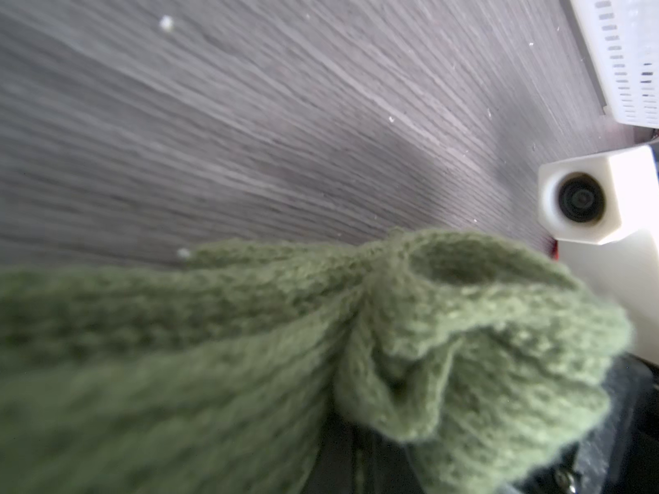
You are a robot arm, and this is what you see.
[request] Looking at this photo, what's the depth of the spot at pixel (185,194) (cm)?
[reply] 5.8 centimetres
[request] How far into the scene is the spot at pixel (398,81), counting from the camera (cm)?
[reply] 8.4 centimetres
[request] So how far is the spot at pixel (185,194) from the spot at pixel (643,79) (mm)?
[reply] 308 millimetres
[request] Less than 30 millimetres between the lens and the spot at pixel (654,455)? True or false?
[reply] false
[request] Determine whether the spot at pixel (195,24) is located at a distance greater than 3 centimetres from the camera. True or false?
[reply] true
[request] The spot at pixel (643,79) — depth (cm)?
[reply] 18.2 centimetres
